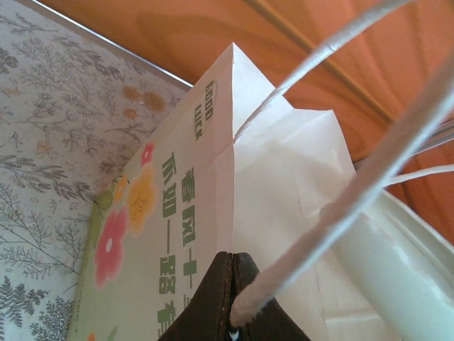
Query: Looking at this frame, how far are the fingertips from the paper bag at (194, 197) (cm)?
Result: About 6.1 cm.
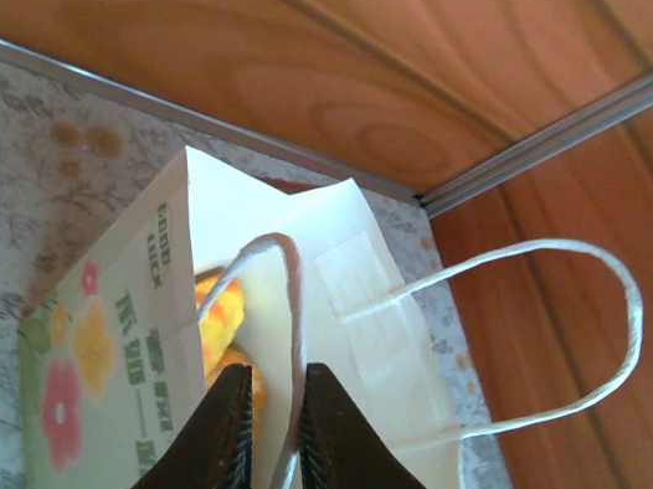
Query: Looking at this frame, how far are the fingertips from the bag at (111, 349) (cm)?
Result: About 16.5 cm.
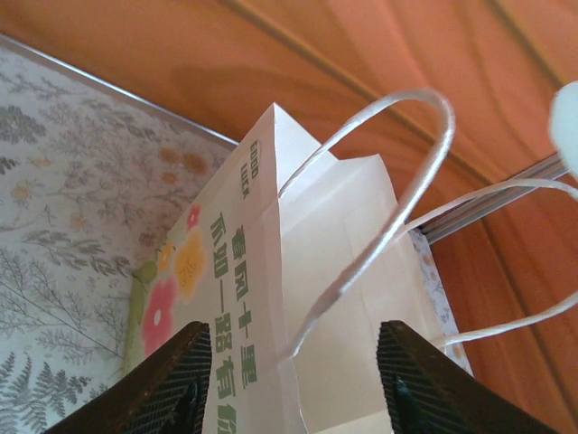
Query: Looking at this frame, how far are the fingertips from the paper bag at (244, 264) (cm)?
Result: About 9.9 cm.
